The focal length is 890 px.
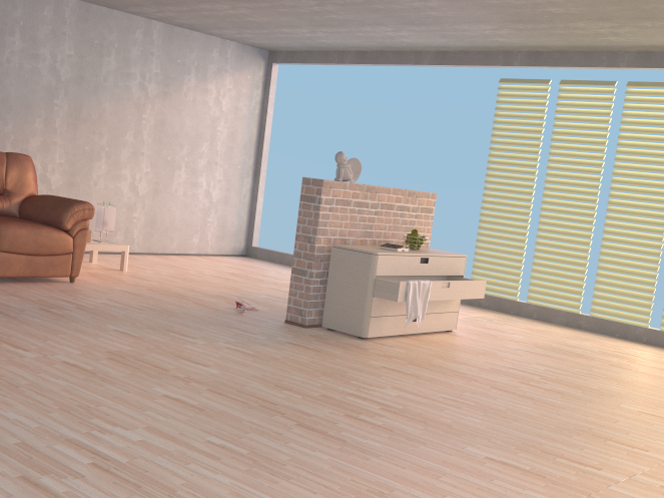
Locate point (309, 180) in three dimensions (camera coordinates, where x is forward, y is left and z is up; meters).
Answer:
(6.30, 0.16, 0.48)

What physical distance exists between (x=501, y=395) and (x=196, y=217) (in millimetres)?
5941

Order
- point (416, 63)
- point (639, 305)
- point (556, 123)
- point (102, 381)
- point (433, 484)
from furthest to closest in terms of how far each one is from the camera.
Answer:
point (416, 63) → point (556, 123) → point (639, 305) → point (102, 381) → point (433, 484)

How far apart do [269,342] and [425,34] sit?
3.84 m

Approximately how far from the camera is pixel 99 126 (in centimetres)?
905

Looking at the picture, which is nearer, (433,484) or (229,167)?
(433,484)

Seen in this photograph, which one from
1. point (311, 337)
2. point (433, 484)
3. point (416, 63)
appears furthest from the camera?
point (416, 63)

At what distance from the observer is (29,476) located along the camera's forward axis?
285 cm

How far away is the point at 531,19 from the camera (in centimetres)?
695

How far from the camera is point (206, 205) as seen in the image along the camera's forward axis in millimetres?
10270

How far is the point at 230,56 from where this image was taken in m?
10.2

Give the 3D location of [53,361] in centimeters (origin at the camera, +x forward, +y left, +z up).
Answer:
(443, 140, -56)

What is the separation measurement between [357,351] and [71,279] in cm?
265

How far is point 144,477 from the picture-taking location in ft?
9.76

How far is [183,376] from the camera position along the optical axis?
445 centimetres

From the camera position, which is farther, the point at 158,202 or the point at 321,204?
the point at 158,202

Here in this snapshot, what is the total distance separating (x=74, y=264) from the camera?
701cm

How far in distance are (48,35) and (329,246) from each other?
3.95 m

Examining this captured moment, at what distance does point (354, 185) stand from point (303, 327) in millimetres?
1089

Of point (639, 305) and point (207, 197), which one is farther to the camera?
point (207, 197)

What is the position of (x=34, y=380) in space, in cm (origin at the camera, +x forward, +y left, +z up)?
(403, 136, -60)

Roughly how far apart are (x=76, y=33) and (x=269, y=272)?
10.1 feet

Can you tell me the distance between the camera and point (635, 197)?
7.75 meters
